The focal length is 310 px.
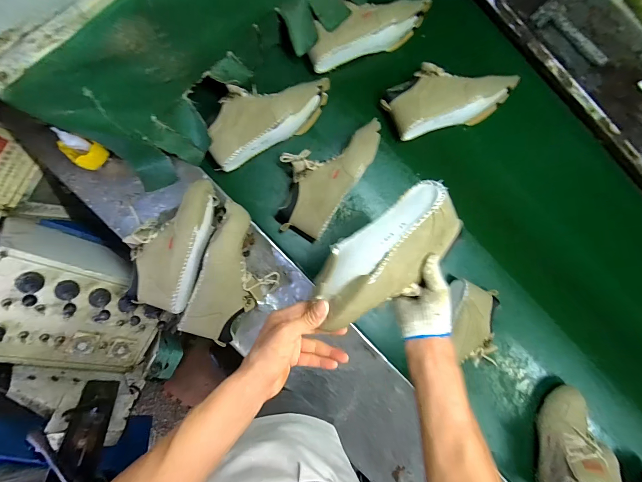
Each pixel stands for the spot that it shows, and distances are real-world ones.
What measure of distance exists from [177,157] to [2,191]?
41.0cm

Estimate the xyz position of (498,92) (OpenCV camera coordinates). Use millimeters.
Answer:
(402, -336, 710)

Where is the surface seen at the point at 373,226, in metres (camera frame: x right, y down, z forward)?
(0.081, -0.023, 0.484)

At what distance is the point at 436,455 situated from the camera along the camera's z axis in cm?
40.8

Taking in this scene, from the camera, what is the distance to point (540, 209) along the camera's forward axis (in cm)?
107.2

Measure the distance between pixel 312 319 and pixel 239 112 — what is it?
1.557 ft

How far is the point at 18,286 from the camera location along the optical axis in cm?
58.2

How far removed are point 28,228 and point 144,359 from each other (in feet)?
1.300

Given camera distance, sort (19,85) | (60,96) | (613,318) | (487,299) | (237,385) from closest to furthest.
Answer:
1. (237,385)
2. (19,85)
3. (60,96)
4. (487,299)
5. (613,318)

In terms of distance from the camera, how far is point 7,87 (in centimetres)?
40.4

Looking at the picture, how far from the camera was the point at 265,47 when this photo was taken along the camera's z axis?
0.716 m

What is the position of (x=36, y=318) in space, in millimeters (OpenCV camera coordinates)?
(-569, 156, 629)

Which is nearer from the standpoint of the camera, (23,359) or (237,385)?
(237,385)

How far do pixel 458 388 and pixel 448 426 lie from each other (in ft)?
0.175

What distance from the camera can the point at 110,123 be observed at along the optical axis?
550 millimetres

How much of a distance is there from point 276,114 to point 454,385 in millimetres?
584

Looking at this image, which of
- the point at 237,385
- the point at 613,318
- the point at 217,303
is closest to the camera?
the point at 237,385

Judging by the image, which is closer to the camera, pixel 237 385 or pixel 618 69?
pixel 237 385

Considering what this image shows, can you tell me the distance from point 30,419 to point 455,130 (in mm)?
1135

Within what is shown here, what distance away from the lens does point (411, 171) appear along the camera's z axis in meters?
0.787

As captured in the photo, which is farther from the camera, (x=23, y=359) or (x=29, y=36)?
(x=23, y=359)

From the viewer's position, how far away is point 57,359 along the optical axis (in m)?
0.667

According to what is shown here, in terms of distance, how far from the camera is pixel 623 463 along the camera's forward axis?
0.794 m
